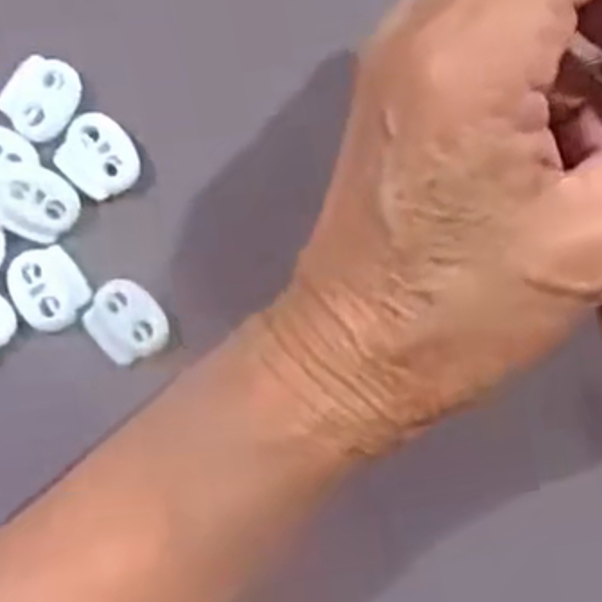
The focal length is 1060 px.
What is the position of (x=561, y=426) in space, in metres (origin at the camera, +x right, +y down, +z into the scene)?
(0.070, 0.034, 0.282)

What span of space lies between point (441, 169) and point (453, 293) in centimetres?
2.5

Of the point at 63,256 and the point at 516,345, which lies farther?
the point at 63,256

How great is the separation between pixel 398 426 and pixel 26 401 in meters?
0.112

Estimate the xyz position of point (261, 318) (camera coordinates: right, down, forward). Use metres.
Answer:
(-0.009, 0.005, 0.252)

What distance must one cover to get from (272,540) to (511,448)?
8.1cm

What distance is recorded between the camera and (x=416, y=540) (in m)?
0.292

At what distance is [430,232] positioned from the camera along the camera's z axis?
0.215 meters

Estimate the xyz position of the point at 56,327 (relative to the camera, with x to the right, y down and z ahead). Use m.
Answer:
(-0.066, 0.008, 0.288)

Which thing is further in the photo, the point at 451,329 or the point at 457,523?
the point at 457,523

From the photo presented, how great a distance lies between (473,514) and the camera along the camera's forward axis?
289 millimetres

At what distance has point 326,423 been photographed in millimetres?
228

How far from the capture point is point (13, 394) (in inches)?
11.40

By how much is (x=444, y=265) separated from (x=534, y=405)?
83 mm

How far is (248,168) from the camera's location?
0.308 meters

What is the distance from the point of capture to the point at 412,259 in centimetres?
21.7

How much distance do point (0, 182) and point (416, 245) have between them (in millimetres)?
127

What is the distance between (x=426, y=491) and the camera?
291 mm

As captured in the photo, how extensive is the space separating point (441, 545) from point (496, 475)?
0.083ft

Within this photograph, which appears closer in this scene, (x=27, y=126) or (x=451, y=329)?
(x=451, y=329)

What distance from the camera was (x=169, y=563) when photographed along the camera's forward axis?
232mm
